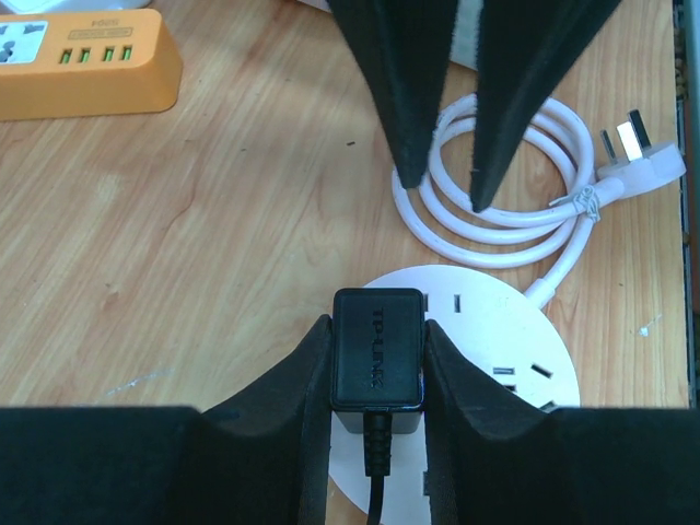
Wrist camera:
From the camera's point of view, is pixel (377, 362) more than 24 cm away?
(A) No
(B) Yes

A

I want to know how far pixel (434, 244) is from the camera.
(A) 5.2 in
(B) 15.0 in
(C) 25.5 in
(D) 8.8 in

D

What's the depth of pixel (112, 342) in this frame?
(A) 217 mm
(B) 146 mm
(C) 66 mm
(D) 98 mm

A

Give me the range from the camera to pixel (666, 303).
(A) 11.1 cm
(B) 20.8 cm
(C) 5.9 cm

B

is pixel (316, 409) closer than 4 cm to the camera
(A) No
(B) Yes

A

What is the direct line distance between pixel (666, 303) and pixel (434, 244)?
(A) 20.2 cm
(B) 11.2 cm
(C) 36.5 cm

B

